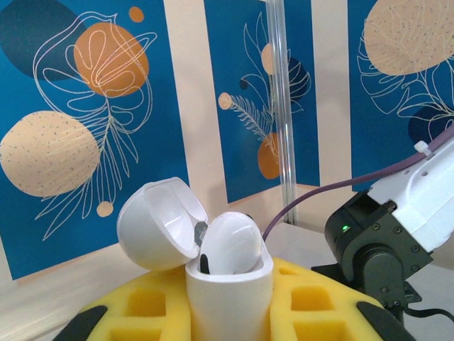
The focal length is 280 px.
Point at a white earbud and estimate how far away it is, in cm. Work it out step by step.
Position in the image: (230, 248)
Edges: (201, 243), (261, 243)
Span in the image = 261 − 201 = 60 px
Physical span ≈ 1.5 cm
Depth = focal length × physical span / span in the image = 280 × 1.5 / 60 = 7.0 cm
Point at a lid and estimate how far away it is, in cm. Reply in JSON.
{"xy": [158, 219], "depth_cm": 6.4}
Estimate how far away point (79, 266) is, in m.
0.608
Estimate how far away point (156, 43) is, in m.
0.681
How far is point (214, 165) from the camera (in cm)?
82.1
